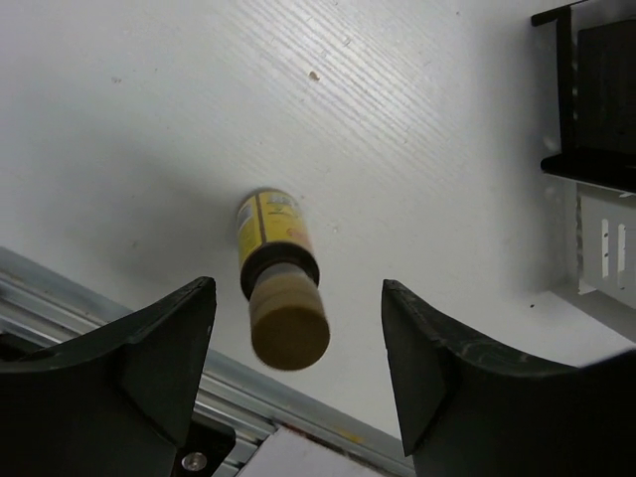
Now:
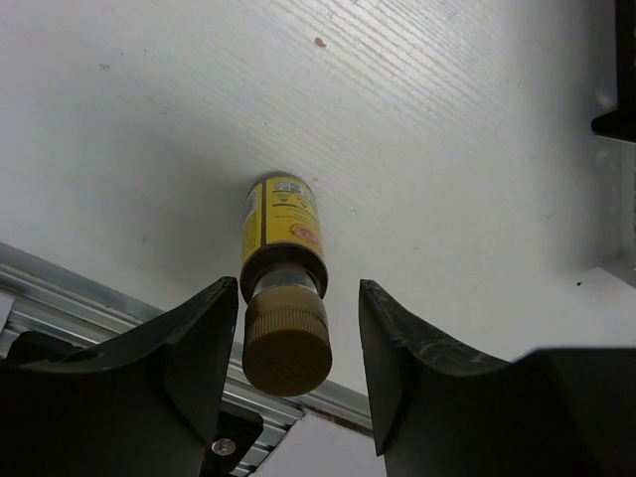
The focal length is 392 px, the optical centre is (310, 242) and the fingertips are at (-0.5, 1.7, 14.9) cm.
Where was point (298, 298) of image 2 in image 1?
[301, 283]
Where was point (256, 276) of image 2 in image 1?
[257, 271]
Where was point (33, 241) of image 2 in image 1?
[20, 242]
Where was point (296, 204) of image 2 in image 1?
[289, 213]
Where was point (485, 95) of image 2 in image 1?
[453, 133]
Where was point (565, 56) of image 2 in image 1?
[519, 105]
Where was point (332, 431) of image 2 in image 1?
[303, 447]
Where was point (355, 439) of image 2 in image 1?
[326, 456]
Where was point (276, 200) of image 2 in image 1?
[271, 209]
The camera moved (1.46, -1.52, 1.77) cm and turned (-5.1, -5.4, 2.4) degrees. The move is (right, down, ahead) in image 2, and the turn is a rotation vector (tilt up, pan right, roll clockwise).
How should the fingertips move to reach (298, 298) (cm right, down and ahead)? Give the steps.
In image 1: (301, 283)
Lens distortion: small
With the camera's turn undone = (301, 283) rotated by (5.1, 5.4, -2.4) degrees = (339, 248)
Shift in y = 248 - 298 = -50 px
Pixels from centre = 248 - 242 = 6 px
Depth = (focal length * move down - pixels from centre * move ahead) / shift = (392 * (-1.52) - 6 * 1.77) / (-50) = (-595.84 - 10.62) / (-50) = -606.46 / (-50) = 12.1 cm
Right of the camera = (x - centre x) * depth / focal length = (298 - 310) * 12.1 / 392 = -0.4 cm
Down from the camera = (y - centre y) * depth / focal length = (298 - 242) * 12.1 / 392 = 1.7 cm
From the fingertips = (right, down, depth) - fingertips = (-0.4, 1.7, 12.1) - (-0.5, 1.7, 14.9) = (0.1, 0.0, -2.8) cm
If I closed now, would that point be between the fingertips? no
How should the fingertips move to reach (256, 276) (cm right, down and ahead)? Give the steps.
In image 1: (257, 271)
Lens distortion: small
With the camera's turn undone = (257, 271) rotated by (5.1, 5.4, -2.4) degrees = (295, 237)
Shift in x = 295 - 256 = 39 px
Pixels from centre = 295 - 310 = -15 px
Depth = (focal length * move right - pixels from centre * move ahead) / shift = (392 * 1.46 - (-15) * 1.77) / 39 = (572.32 - (-26.55)) / 39 = 598.87 / 39 = 15.4 cm
Right of the camera = (x - centre x) * depth / focal length = (256 - 310) * 15.4 / 392 = -2.1 cm
Down from the camera = (y - centre y) * depth / focal length = (276 - 242) * 15.4 / 392 = 1.3 cm
From the fingertips = (right, down, depth) - fingertips = (-2.1, 1.3, 15.4) - (-0.5, 1.7, 14.9) = (-1.6, -0.4, 0.5) cm
If I closed now, would that point be between the fingertips? maybe
